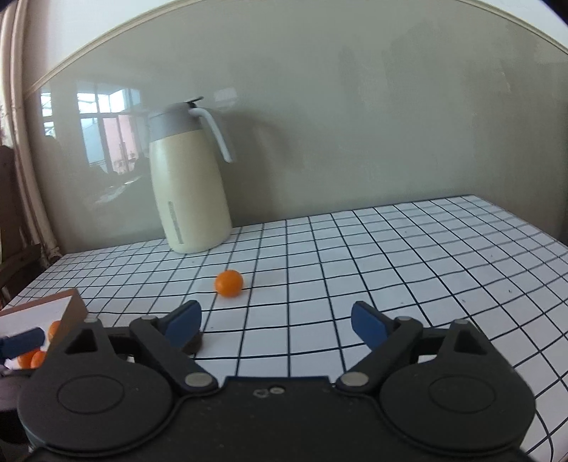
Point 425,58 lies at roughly 0.431 meters from the camera.
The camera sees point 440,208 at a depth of 0.479 meters.
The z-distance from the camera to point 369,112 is 0.495 meters.
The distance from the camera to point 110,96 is 0.484 meters.
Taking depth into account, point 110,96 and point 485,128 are 0.947 meters apart.
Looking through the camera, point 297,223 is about 0.530 meters away.
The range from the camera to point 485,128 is 0.479 meters.
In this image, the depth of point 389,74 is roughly 0.457 meters.
